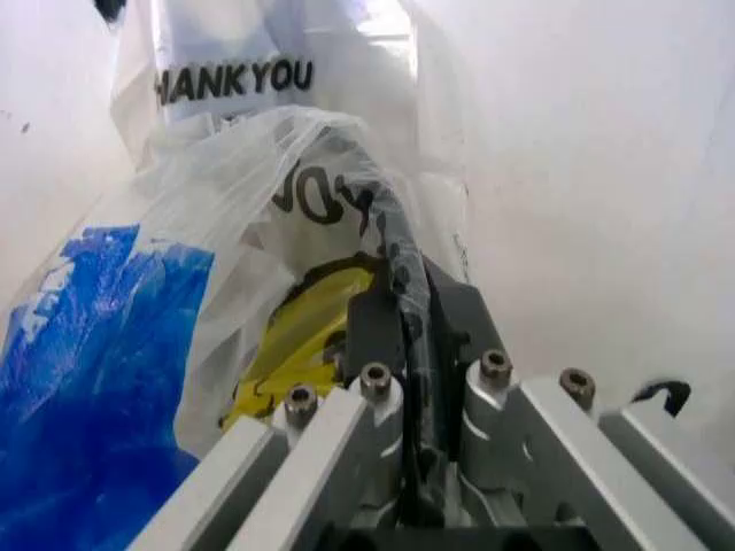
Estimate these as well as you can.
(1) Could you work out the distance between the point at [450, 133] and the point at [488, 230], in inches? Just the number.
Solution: 3.2
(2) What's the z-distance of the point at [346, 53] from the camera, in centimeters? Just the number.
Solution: 28.5
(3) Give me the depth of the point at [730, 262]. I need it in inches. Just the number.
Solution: 14.0
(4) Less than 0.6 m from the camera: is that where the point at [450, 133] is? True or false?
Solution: True
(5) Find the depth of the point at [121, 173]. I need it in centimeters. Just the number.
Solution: 36.9
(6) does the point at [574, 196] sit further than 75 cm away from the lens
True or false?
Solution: False
